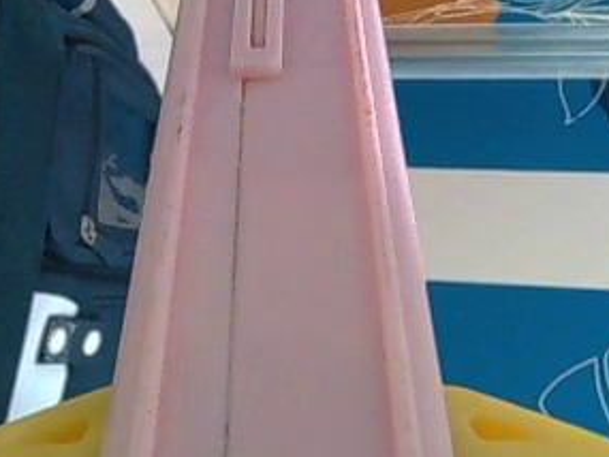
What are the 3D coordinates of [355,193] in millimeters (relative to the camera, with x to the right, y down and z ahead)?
(5, -4, 88)

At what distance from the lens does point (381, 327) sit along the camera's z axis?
0.078 metres

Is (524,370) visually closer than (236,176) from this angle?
No

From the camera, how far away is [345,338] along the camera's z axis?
7.7 cm

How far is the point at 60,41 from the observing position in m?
0.376

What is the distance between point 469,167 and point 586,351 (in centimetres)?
19.6

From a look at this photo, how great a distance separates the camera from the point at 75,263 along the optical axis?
1.481 ft

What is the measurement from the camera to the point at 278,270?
0.082 meters

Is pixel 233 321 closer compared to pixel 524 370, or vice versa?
pixel 233 321

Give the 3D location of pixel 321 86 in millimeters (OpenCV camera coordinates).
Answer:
(2, -17, 99)

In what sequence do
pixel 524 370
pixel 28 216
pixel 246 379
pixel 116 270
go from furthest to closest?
1. pixel 524 370
2. pixel 116 270
3. pixel 28 216
4. pixel 246 379

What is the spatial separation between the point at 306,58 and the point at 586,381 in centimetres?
70.7

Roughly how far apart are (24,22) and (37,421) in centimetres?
29.4

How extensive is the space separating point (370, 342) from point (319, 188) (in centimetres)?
1.9

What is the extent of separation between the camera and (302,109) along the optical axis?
0.317 ft

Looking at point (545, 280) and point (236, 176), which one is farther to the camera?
point (545, 280)

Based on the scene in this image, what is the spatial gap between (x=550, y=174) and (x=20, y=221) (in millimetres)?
576

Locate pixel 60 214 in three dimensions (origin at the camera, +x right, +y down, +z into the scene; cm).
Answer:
(-12.5, -0.7, 42.8)

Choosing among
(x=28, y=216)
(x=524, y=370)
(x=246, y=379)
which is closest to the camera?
(x=246, y=379)

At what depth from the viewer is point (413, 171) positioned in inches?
32.65

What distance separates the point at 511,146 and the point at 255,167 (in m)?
0.763

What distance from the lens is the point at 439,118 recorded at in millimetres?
841

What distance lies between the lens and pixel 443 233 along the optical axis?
2.650 feet
